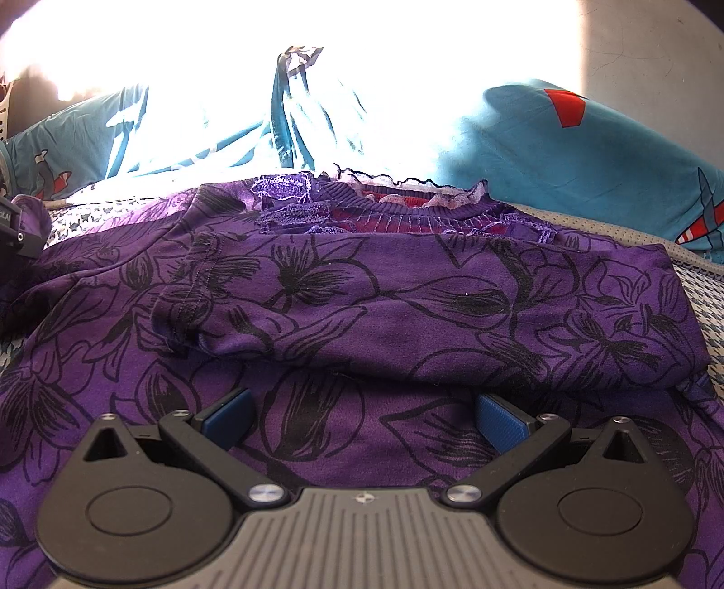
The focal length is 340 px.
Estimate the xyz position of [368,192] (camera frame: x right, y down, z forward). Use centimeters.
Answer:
(0.5, -11.7, 30.9)

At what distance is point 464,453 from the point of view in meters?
0.126

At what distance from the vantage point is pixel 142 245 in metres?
0.222

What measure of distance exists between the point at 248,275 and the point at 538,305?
17.3 centimetres

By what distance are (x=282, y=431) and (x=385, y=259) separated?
122mm

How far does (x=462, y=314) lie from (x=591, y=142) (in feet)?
1.090

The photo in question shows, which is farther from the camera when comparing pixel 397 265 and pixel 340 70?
pixel 340 70

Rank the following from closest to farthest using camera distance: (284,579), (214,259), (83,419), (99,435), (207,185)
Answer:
(284,579) → (99,435) → (83,419) → (214,259) → (207,185)

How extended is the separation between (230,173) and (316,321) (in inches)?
10.97

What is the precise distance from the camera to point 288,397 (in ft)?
0.479

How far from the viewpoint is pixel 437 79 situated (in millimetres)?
305

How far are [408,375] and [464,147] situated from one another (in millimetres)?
290

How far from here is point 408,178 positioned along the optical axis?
31.9 cm

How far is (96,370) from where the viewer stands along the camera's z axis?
144 mm

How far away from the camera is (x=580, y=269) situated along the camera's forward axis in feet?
0.659

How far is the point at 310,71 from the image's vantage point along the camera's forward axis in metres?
0.313

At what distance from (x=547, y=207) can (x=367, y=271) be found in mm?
269

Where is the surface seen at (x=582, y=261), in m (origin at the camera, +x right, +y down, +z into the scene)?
(0.160, -0.038, 0.206)

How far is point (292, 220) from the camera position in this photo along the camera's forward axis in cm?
26.6

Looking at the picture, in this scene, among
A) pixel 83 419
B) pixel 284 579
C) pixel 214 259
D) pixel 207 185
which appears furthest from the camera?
pixel 207 185

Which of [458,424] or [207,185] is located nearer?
[458,424]

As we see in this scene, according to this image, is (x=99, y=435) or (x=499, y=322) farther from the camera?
(x=499, y=322)

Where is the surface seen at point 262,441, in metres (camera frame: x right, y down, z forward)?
(-0.041, 0.052, 0.128)
